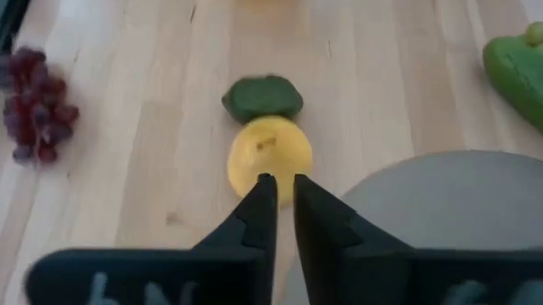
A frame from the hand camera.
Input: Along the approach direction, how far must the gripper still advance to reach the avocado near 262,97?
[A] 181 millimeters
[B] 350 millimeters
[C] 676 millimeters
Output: [A] 181 millimeters
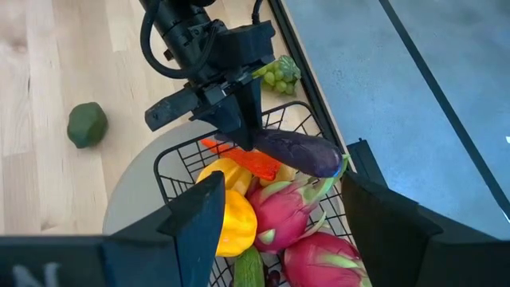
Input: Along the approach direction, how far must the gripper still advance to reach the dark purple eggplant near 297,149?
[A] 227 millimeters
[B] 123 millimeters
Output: [B] 123 millimeters
